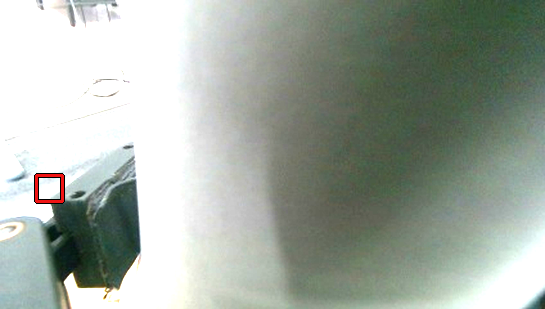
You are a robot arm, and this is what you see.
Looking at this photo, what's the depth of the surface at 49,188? 1.16 metres
